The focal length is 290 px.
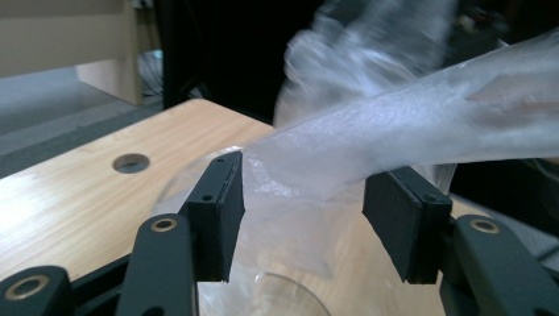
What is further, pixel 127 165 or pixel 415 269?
pixel 127 165

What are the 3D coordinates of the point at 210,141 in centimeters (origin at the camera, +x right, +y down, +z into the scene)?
(-12.0, -2.9, 49.5)

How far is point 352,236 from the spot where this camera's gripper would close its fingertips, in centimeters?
28.3

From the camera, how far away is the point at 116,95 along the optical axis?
1924 mm

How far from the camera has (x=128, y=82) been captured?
71.61 inches

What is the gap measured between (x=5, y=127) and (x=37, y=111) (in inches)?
7.82

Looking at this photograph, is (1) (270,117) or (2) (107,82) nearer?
(1) (270,117)

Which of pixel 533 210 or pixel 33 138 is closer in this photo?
pixel 533 210

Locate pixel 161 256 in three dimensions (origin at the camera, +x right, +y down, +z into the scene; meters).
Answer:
(-0.024, 0.020, 0.058)

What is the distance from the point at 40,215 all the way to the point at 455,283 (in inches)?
15.61

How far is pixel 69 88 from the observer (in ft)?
6.243

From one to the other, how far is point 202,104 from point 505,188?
4.234 feet

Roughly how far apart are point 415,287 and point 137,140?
446mm

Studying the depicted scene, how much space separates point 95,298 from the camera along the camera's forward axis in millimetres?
60

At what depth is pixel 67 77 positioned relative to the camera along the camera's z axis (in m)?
2.037

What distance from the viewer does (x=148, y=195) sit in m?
0.367

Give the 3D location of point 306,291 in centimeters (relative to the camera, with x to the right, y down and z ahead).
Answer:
(2.8, 13.9, 29.6)

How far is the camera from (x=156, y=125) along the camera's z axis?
1.661 feet

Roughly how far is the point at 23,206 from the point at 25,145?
4.669 feet

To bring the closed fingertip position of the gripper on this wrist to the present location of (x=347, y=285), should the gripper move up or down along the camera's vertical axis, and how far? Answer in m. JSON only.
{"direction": "down", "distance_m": 0.131}

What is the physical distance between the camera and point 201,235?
7.4 cm

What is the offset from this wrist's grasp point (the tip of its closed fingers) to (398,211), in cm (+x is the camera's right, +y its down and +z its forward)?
(2.4, 0.8, -3.3)

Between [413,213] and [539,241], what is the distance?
1.564 m

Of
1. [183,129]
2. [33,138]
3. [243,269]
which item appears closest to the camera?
[243,269]

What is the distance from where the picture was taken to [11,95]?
67.63 inches

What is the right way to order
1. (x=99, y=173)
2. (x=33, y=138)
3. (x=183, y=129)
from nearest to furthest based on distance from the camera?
1. (x=99, y=173)
2. (x=183, y=129)
3. (x=33, y=138)

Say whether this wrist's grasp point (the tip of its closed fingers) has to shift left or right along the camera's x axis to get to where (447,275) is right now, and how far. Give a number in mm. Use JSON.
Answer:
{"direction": "right", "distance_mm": 32}
